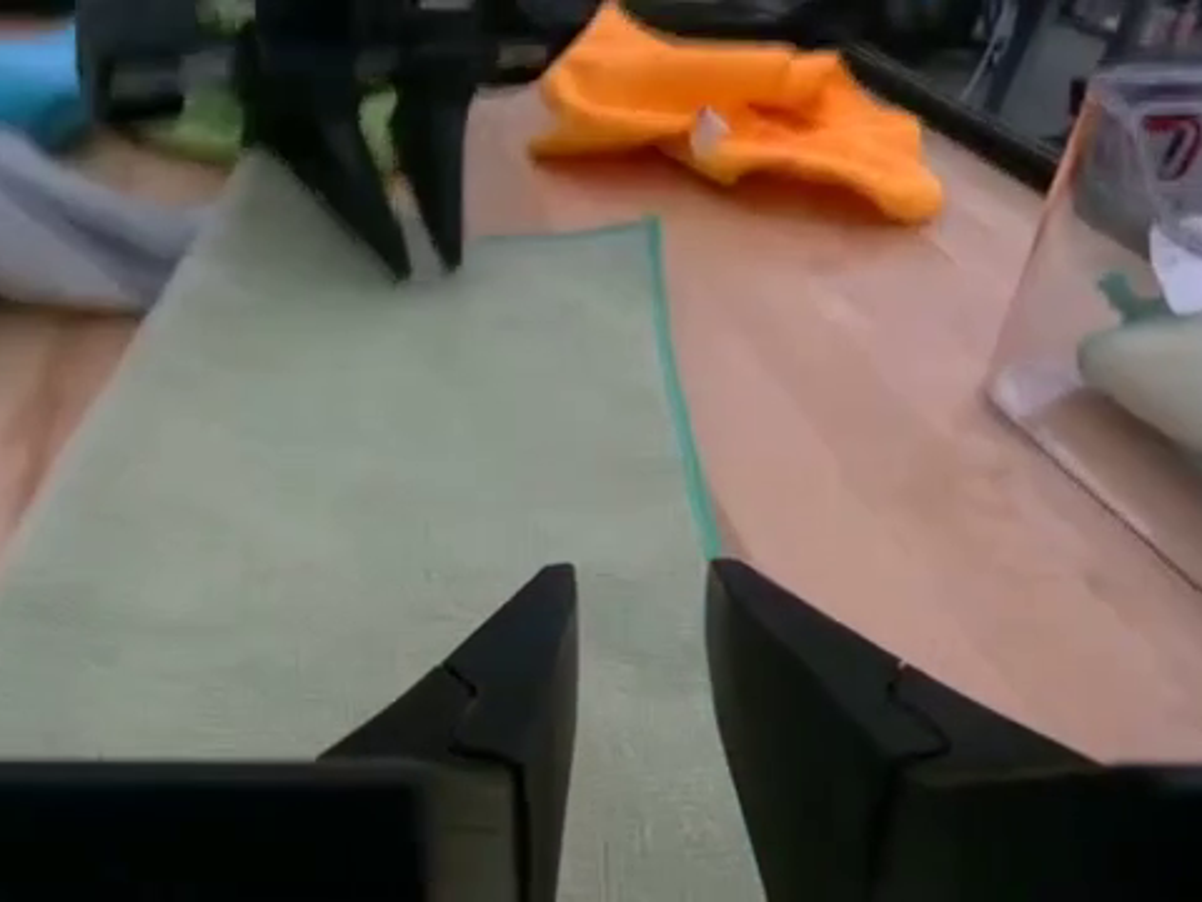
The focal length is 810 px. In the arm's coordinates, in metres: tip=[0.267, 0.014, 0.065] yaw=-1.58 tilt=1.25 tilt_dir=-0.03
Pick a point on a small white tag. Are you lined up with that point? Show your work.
Small white tag: at (709, 134)
Going straight down, the gripper lands at: (586, 861)
Error right in the image: about 0.068 m
Error up in the image: about 0.348 m
Image right, in the arm's axes = (cos(yaw), sin(yaw)) = (cos(-1.58), sin(-1.58)) = (-0.009, -1.000)
Image up, in the arm's axes = (-sin(yaw), cos(yaw)) = (1.000, -0.009)
Move = error right * image right + error up * image up = 0.068 * (-0.009, -1.000) + 0.348 * (1.000, -0.009) = (0.347, -0.071) m
Goal = tip + move = (0.267, 0.014) + (0.347, -0.071) = (0.614, -0.057) m
Distance to move = sqrt(0.347^2 + (-0.071)^2) = 0.354 m
Lined up (within 0.02 m)? 0.354 >= 0.02, so no
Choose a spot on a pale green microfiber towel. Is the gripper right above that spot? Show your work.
Pale green microfiber towel: at (364, 442)
Going straight down, the gripper lands at: (586, 861)
Error right in the image: about -0.065 m
Error up in the image: about 0.120 m
Image right, in the arm's axes = (cos(yaw), sin(yaw)) = (cos(-1.58), sin(-1.58)) = (-0.009, -1.000)
Image up, in the arm's axes = (-sin(yaw), cos(yaw)) = (1.000, -0.009)
Move = error right * image right + error up * image up = -0.065 * (-0.009, -1.000) + 0.120 * (1.000, -0.009) = (0.121, 0.064) m
Goal = tip + move = (0.267, 0.014) + (0.121, 0.064) = (0.388, 0.078) m
Distance to move = sqrt(0.121^2 + 0.064^2) = 0.137 m
Lined up (within 0.02 m)? 0.137 >= 0.02, so no
